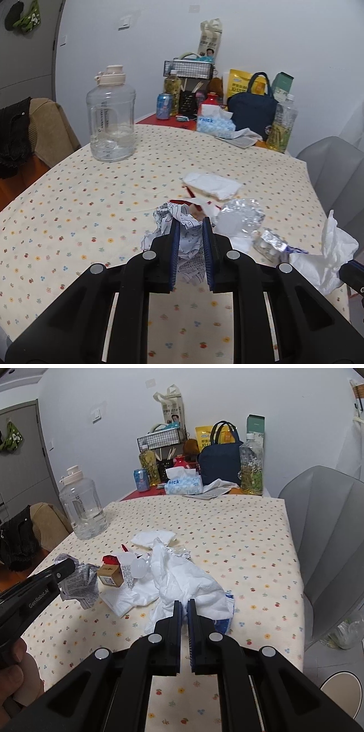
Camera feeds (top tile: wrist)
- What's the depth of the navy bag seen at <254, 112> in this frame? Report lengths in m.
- approx. 0.612 metres
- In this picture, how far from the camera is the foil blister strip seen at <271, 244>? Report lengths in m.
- approx. 0.206 metres
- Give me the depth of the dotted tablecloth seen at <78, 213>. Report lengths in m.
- approx. 0.251 metres
